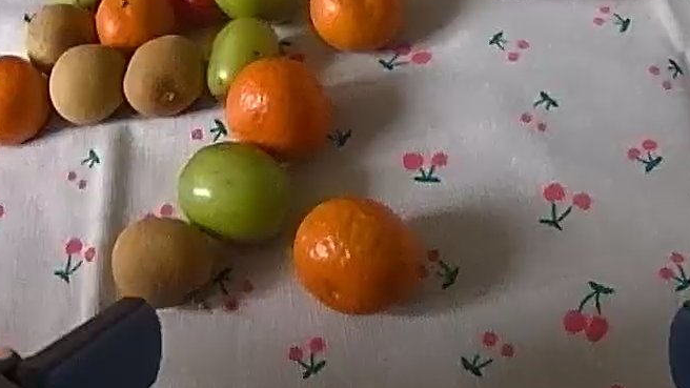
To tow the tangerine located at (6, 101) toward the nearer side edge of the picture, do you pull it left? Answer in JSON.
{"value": "yes"}
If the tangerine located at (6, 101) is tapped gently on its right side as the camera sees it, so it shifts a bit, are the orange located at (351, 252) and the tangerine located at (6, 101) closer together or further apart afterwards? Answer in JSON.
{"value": "further apart"}
